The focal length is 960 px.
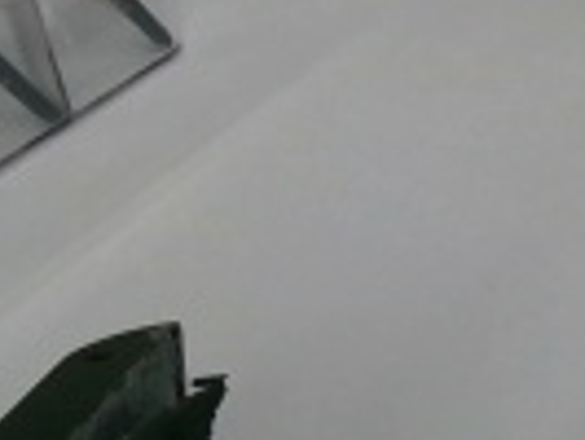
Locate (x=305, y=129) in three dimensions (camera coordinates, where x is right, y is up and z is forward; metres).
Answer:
(0.005, 0.024, 0.263)

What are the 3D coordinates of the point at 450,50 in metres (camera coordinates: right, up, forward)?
(0.047, 0.049, 0.283)

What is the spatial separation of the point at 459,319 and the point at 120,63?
4.66 inches

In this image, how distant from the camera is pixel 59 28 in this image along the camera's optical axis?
0.250m

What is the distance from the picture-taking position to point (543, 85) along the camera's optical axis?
0.886ft

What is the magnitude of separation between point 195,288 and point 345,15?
11.0 centimetres

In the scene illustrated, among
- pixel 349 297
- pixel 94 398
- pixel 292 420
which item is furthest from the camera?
pixel 349 297

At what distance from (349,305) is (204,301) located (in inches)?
1.31

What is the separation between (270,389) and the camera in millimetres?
207

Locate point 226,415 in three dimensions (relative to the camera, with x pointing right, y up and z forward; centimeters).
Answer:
(-1.4, -4.2, 20.3)

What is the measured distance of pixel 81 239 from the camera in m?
0.240

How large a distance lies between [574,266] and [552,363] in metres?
0.029

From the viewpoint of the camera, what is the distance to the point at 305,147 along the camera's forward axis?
0.258 m

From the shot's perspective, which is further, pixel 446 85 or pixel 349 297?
pixel 446 85

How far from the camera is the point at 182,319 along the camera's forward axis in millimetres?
222

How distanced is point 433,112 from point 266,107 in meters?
0.046

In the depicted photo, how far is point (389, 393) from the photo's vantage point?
8.02 inches

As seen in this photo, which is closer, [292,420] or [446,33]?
[292,420]

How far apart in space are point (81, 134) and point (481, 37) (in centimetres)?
11.7

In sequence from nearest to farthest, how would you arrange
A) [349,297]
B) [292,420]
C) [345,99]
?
[292,420]
[349,297]
[345,99]

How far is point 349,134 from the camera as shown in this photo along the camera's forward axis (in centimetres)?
26.1

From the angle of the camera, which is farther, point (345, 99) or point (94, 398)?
point (345, 99)

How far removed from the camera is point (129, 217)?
0.244 metres
